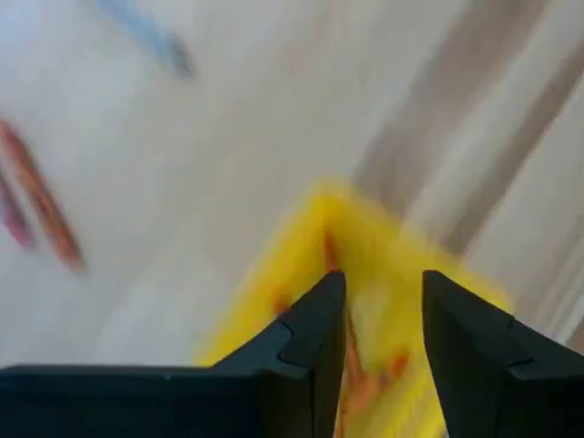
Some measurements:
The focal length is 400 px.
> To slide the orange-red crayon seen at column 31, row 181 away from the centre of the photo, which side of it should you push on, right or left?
right
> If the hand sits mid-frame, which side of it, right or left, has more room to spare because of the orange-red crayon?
right
